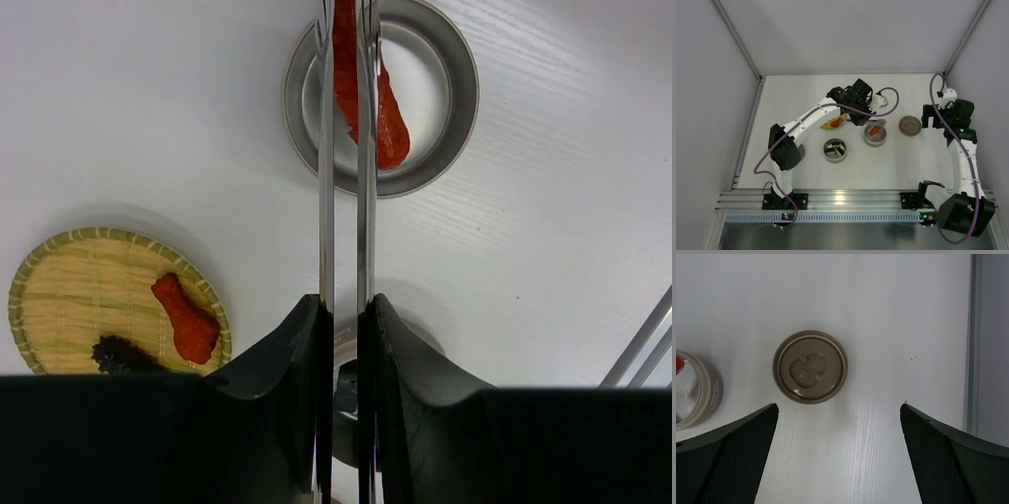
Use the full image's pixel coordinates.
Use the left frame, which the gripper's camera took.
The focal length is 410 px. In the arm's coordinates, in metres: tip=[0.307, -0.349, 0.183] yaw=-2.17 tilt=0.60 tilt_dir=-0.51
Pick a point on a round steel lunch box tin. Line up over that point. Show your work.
Round steel lunch box tin: at (457, 100)
Spot straight below the gripper: (343, 305)
Gap right in the image ≈ 0.063 m
Gap up in the image ≈ 0.082 m
Image right, in the arm's axes = (cos(yaw), sin(yaw)) = (cos(-2.17), sin(-2.17)) = (-0.564, -0.826)
Image up, in the arm's axes = (-sin(yaw), cos(yaw)) = (0.826, -0.564)
Move = gap right * image right + gap up * image up = 0.063 * (-0.564, -0.826) + 0.082 * (0.826, -0.564) = (0.032, -0.098) m
Target = tip + move = (0.307, -0.349) + (0.032, -0.098) = (0.339, -0.447) m
Length of the move = sqrt(0.032^2 + (-0.098)^2) = 0.103 m
Already lined up (within 0.02 m)? 0.103 >= 0.02, so no
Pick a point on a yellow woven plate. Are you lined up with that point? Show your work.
Yellow woven plate: at (64, 305)
Spot straight below the gripper: (343, 305)
Gap right in the image ≈ -0.237 m
Gap up in the image ≈ -0.069 m
Image right, in the arm's axes = (cos(yaw), sin(yaw)) = (cos(-2.17), sin(-2.17)) = (-0.564, -0.826)
Image up, in the arm's axes = (-sin(yaw), cos(yaw)) = (0.826, -0.564)
Move = gap right * image right + gap up * image up = -0.237 * (-0.564, -0.826) + (-0.069) * (0.826, -0.564) = (0.077, 0.235) m
Target = tip + move = (0.307, -0.349) + (0.077, 0.235) = (0.384, -0.114) m
Length of the move = sqrt(0.077^2 + 0.235^2) = 0.247 m
Lined up (within 0.02 m)? 0.247 >= 0.02, so no
